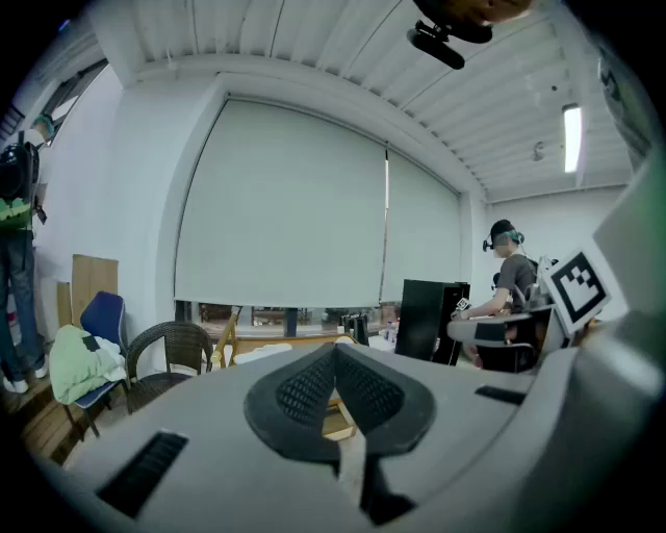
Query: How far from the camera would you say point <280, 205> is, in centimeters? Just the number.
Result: 112.6
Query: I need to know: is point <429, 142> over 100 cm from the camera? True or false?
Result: true
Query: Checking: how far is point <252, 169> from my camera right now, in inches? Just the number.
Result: 40.4
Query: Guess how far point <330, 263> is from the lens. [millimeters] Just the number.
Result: 1297
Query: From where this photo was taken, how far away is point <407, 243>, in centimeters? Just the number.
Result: 166.5
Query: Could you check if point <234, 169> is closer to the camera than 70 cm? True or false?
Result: false
